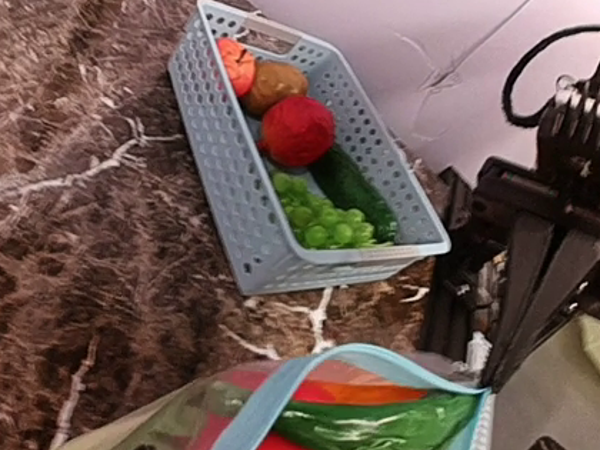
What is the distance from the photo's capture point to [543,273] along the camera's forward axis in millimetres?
204

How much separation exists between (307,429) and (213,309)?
237 mm

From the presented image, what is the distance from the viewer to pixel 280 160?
1.573 feet

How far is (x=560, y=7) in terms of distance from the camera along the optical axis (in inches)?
24.22

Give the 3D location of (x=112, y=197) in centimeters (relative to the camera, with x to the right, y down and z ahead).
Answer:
(-14.4, -2.0, 35.8)

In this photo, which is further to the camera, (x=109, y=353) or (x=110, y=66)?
(x=110, y=66)

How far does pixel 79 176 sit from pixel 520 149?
0.674 m

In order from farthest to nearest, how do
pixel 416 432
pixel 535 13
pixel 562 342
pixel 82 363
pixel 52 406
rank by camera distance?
1. pixel 562 342
2. pixel 535 13
3. pixel 82 363
4. pixel 52 406
5. pixel 416 432

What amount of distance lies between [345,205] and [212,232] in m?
0.158

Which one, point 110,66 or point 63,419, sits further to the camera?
point 110,66

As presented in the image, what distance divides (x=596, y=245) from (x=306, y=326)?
262 mm

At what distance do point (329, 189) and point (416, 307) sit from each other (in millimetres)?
161

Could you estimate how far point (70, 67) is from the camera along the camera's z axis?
40.0cm

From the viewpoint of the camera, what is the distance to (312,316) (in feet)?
1.376

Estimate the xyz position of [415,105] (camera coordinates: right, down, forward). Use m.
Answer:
(0.190, -0.199, 0.782)

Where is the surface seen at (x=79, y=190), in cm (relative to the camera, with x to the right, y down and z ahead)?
(-16.5, -2.5, 34.2)

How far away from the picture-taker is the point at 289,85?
510mm

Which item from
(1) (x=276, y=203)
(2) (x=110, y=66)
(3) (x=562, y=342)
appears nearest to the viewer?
(1) (x=276, y=203)

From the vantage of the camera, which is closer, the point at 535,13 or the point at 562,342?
the point at 535,13

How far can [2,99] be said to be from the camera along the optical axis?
335 mm

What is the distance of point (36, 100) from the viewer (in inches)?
14.10

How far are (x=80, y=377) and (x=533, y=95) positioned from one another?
0.719m

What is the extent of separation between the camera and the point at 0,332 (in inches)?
9.85
